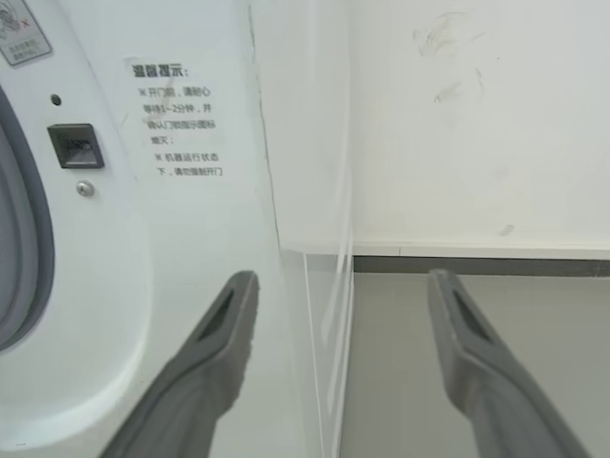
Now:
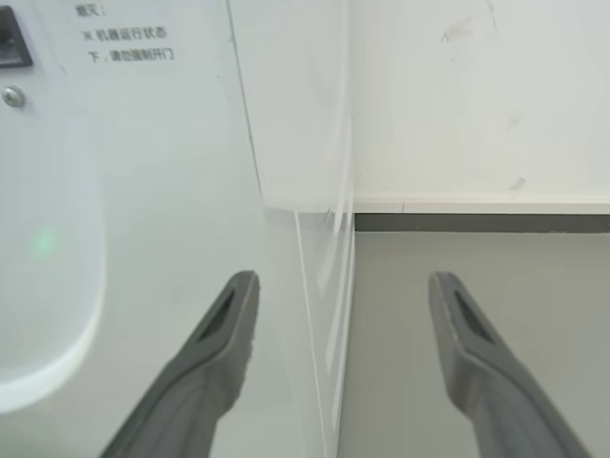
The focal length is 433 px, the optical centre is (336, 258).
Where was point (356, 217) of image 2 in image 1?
[356, 259]
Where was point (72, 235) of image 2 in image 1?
[119, 294]
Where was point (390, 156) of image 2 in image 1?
[387, 203]
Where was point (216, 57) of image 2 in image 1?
[254, 173]
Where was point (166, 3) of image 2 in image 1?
[220, 138]
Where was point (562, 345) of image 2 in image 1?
[549, 385]
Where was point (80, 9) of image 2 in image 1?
[154, 139]
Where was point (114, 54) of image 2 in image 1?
[177, 170]
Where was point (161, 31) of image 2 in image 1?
[214, 156]
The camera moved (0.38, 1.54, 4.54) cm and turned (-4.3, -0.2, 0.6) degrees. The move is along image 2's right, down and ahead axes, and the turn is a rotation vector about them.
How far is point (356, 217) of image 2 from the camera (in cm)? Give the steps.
Same point in image 1: (356, 259)
Lens distortion: small
Without the rotation = (356, 259) rotated by (4.3, 0.2, -0.6) degrees = (357, 226)
Parallax in y = 226 - 217 = 9 px, too small to triangulate
Depth: about 87.4 cm
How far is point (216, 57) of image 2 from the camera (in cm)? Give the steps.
Same point in image 1: (254, 173)
Lens distortion: small
Without the rotation = (254, 173) rotated by (4.3, 0.2, -0.6) degrees = (253, 140)
Parallax in y = 140 - 57 = 83 px
Pixels from centre = 140 - 258 = -118 px
Depth = (focal length * move down - pixels from centre * move ahead) / parallax = (433 * 1.54 - (-118) * 4.54) / 83 = (666.82 - (-535.72)) / 83 = 1202.54 / 83 = 14.5 cm
